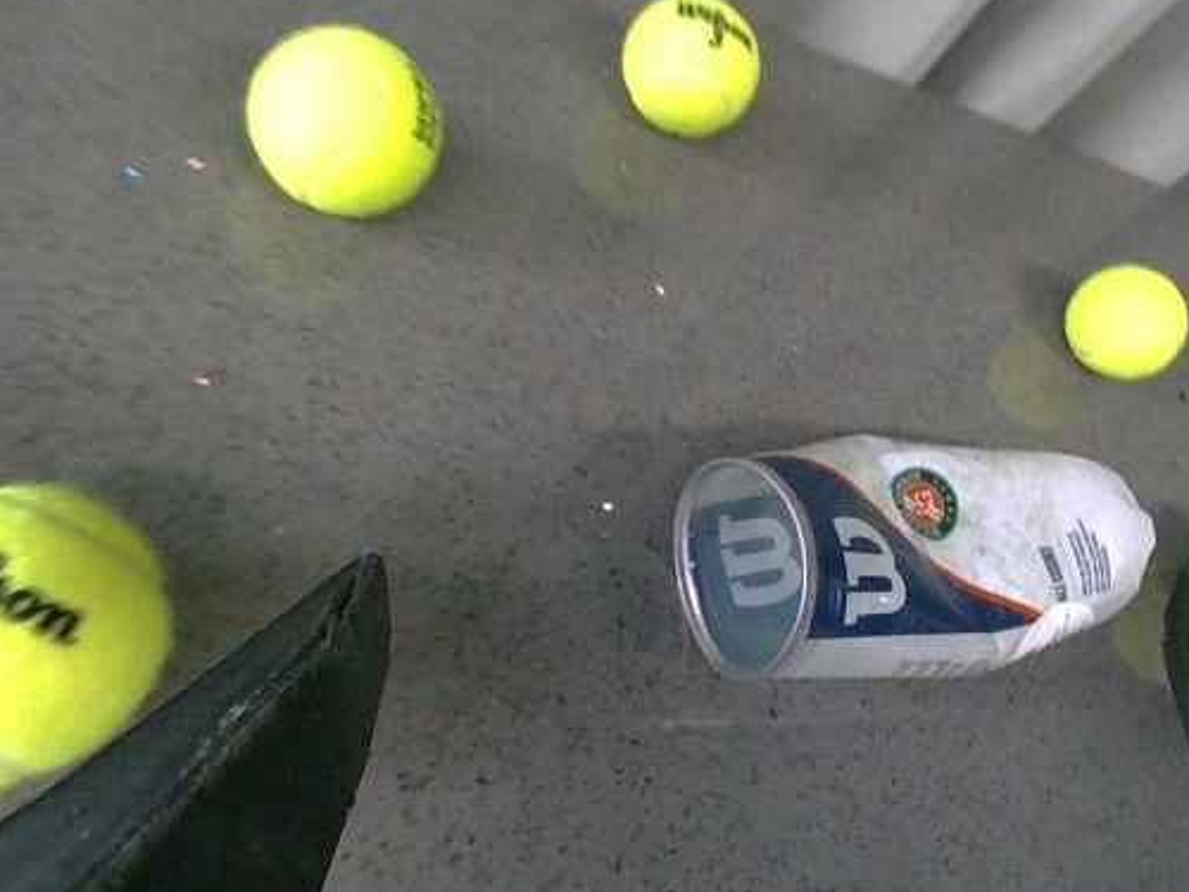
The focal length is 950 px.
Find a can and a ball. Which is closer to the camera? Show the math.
Can: at (854, 557), depth ≈ 31.2 cm
Ball: at (46, 610), depth ≈ 20.2 cm
Depths: 20.2 < 31.2
Answer: ball
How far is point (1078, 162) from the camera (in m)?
0.735
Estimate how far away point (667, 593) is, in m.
0.354
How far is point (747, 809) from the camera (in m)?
0.326
